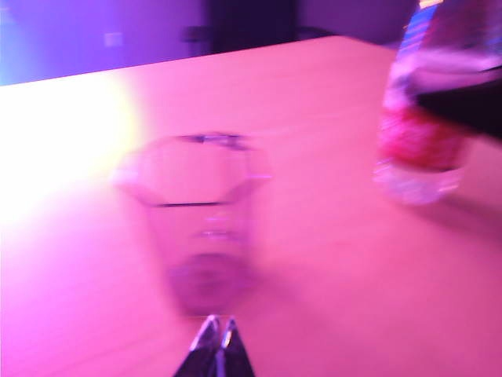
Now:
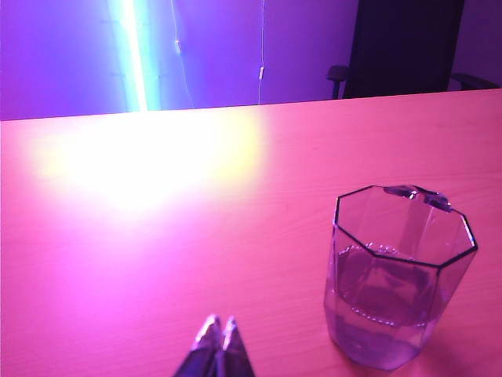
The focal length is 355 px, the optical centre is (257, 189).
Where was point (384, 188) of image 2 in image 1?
[182, 138]
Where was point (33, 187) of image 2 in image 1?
out of view
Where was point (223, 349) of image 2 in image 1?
on the gripper
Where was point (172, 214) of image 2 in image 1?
out of view
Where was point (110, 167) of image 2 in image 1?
out of view
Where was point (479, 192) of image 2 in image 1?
[311, 131]
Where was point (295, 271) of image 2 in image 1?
[129, 241]
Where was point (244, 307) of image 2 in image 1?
[68, 292]
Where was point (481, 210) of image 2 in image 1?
[311, 147]
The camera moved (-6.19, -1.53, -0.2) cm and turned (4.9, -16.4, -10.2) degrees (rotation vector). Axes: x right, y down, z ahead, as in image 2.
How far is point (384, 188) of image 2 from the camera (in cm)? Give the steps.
In image 1: (182, 138)
Lens distortion: small
Without the rotation = (182, 138) rotated by (-4.9, 16.4, 10.2) degrees = (292, 166)
Parallax in x = 292 − 384 = -92 px
Pixels from centre = 292 − 257 = 35 px
Depth = (focal length × move right − pixels from centre × move ahead) ÷ parallax = (355 × (-6.19) − 35 × (-0.2)) ÷ (-92) = (-2197.45 − (-7)) ÷ (-92) = -2190.45 ÷ (-92) = 23.8 cm
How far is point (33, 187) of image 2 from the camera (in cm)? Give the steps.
In image 1: out of view, so can't triangulate
Estimated depth ≈ 44.1 cm
